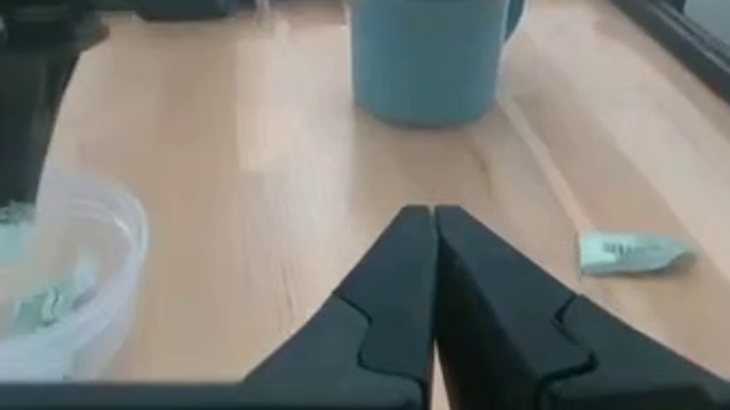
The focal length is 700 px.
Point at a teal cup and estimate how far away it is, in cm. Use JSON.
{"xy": [424, 11], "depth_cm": 40.5}
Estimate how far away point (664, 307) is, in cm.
33.3
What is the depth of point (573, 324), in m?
0.068
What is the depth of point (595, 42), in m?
0.562
